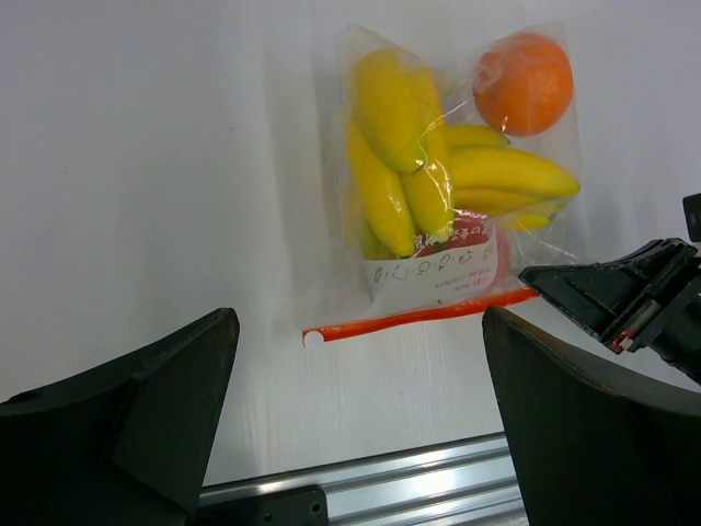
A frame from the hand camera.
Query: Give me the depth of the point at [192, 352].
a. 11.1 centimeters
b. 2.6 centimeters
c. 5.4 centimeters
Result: a.
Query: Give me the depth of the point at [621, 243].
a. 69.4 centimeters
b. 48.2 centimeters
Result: b.
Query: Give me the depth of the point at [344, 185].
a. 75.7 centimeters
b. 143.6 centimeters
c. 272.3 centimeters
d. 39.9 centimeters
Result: d.
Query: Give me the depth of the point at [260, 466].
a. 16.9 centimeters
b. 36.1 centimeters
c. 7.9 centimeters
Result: b.
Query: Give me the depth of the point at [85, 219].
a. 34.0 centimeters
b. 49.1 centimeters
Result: a.
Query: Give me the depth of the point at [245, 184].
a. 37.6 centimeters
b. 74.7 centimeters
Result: a.
